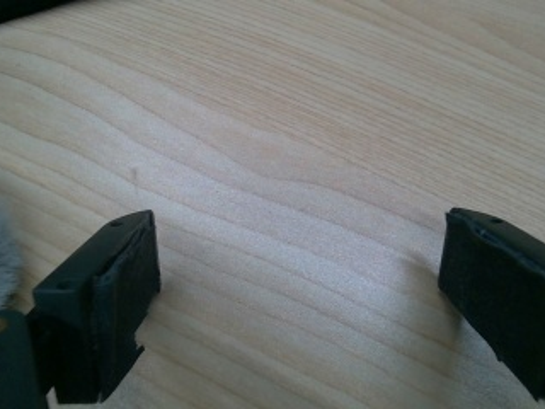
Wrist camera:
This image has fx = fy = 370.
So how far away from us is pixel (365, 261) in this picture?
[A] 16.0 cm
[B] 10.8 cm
B

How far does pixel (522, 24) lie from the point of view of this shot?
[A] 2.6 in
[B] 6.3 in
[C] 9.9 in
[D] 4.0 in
B

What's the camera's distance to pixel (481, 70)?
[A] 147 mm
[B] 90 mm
A

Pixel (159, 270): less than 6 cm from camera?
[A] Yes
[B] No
B

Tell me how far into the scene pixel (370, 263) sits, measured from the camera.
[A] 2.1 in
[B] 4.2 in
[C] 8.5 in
B

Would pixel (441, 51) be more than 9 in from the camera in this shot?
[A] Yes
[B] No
B

